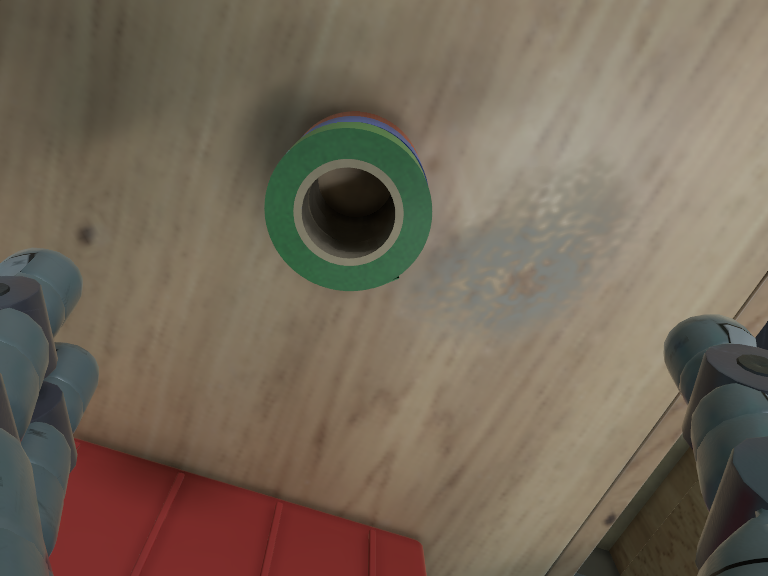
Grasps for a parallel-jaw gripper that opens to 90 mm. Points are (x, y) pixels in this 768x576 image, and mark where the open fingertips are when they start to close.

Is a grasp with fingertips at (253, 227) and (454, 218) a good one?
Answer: Yes

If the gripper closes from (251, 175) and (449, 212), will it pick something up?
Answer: Yes

